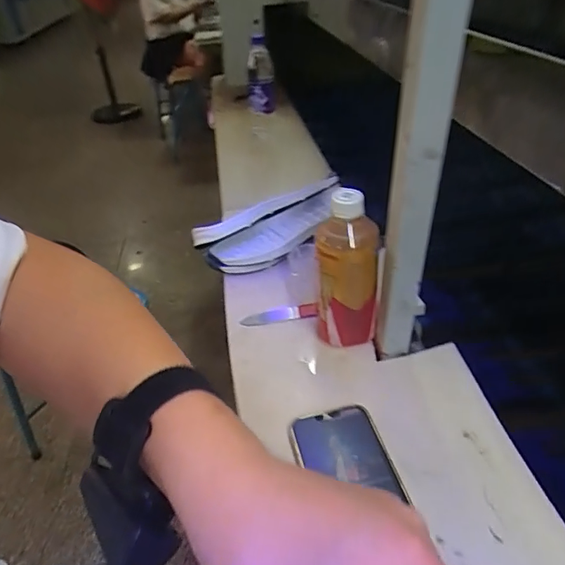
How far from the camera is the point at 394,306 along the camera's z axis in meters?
0.48

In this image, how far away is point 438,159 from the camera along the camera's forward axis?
36.6 cm

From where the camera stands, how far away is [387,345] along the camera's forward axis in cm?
50.8

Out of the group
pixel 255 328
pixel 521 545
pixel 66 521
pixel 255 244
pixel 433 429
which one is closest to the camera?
pixel 521 545

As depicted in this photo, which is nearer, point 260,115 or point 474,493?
point 474,493

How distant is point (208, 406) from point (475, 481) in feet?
0.96

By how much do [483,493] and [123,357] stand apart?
330 mm

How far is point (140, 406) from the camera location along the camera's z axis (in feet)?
0.76

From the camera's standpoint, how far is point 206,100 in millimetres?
2663

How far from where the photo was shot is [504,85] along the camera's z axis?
38.0 cm

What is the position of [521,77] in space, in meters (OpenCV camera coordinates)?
(0.190, -0.163, 0.365)

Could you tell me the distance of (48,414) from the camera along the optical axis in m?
1.30

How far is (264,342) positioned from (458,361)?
22.0cm

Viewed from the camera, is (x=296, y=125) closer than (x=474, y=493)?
No

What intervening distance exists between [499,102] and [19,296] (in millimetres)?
409

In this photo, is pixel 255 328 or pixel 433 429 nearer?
pixel 433 429

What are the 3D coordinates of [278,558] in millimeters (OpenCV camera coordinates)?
(-1, 105, 172)

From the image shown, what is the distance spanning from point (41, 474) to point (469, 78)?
131.1cm

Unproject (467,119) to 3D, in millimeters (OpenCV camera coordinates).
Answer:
(184, -162, 454)

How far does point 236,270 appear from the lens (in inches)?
25.33

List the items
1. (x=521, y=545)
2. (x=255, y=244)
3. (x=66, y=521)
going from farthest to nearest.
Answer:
(x=66, y=521), (x=255, y=244), (x=521, y=545)

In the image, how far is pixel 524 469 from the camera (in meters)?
0.40

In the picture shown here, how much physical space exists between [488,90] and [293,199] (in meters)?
0.34
